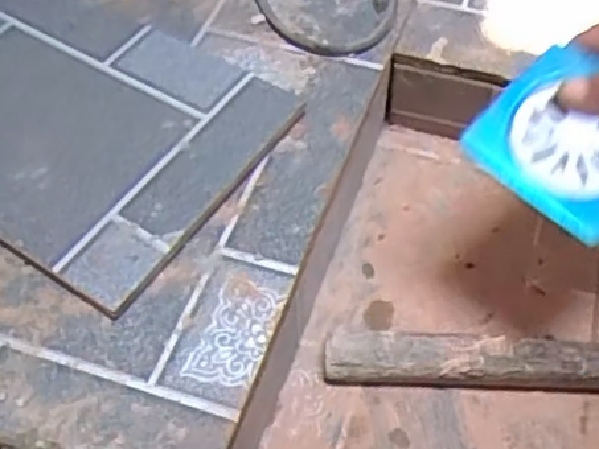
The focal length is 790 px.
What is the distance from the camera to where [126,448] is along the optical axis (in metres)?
0.445

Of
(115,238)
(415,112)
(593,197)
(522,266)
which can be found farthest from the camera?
(415,112)

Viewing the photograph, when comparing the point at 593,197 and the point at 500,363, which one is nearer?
the point at 593,197

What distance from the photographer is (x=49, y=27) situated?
24.96 inches

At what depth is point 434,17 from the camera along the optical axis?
65.1 cm

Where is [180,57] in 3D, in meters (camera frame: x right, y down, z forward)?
(-0.092, -0.129, 0.607)

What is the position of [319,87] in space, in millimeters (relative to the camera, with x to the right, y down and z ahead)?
(15, -105, 602)

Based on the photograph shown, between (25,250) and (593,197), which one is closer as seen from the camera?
(593,197)

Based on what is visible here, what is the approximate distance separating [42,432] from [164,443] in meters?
0.069

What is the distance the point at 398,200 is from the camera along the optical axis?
63.4 centimetres

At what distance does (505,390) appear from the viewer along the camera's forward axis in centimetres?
53.9

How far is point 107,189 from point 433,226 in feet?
0.815

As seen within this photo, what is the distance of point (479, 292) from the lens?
1.911ft

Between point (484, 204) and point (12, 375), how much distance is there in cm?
36.7

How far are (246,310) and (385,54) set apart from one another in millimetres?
251

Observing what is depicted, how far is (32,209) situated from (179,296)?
0.120m

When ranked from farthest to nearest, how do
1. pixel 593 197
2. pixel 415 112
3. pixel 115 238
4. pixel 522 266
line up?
pixel 415 112
pixel 522 266
pixel 115 238
pixel 593 197

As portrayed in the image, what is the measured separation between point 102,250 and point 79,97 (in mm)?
143

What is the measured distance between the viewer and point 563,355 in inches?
20.84

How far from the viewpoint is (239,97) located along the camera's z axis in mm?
579

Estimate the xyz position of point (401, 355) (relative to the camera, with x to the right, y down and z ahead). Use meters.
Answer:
(0.069, 0.088, 0.534)

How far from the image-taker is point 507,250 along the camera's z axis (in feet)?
1.983

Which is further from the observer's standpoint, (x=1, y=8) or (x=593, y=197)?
(x=1, y=8)
